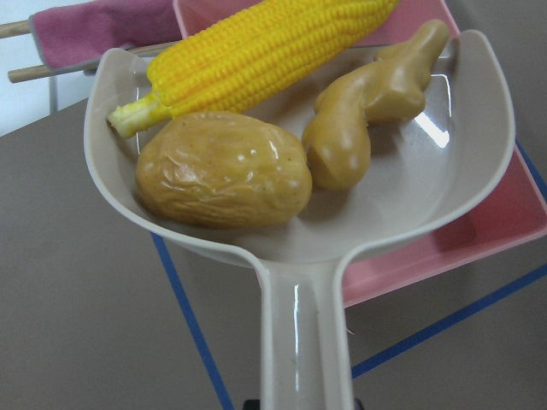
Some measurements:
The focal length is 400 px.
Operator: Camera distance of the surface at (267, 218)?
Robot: The depth is 18.7 centimetres.
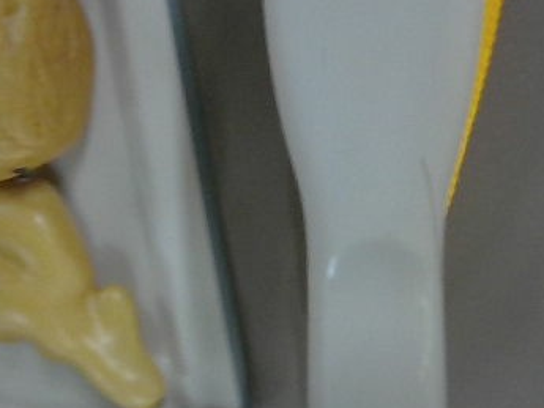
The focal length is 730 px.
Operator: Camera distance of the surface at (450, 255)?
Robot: The depth is 27.3 centimetres.
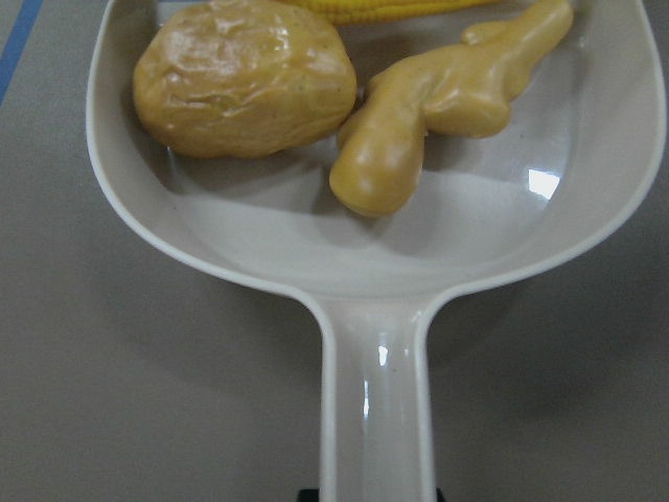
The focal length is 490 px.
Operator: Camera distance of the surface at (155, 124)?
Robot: The depth is 20.0 centimetres.
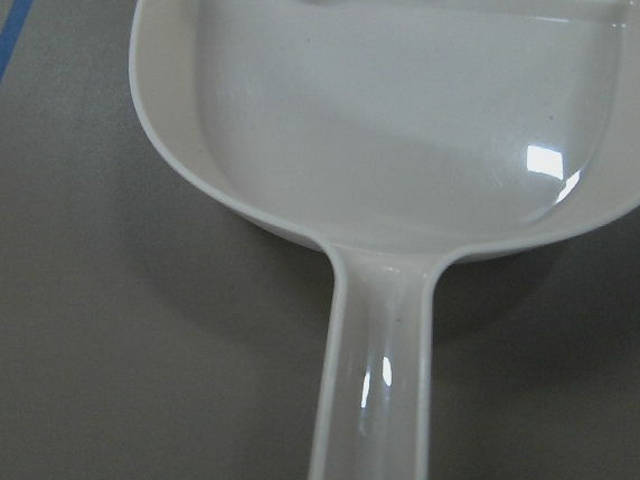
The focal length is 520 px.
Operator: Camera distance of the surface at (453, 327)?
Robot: The depth is 22.2 centimetres.
